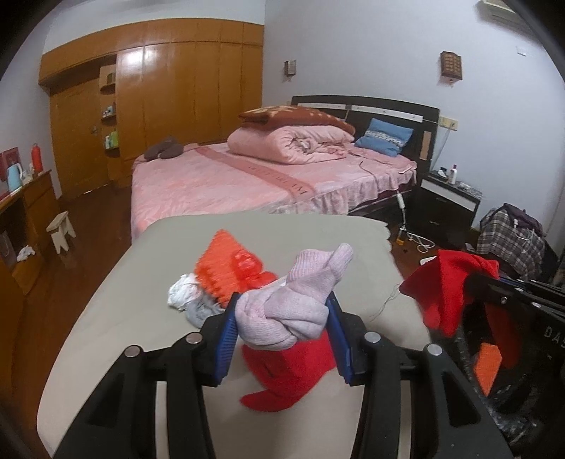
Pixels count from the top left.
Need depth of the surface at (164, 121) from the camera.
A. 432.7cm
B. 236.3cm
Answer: B
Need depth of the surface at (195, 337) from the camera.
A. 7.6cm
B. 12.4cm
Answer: A
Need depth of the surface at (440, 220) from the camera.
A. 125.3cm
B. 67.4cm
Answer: A
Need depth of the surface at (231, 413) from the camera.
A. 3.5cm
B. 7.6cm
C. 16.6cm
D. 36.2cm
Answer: C
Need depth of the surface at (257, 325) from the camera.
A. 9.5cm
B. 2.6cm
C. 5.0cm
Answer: A
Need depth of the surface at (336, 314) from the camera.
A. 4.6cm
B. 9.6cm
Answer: B
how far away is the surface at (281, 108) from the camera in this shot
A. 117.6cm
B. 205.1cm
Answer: A
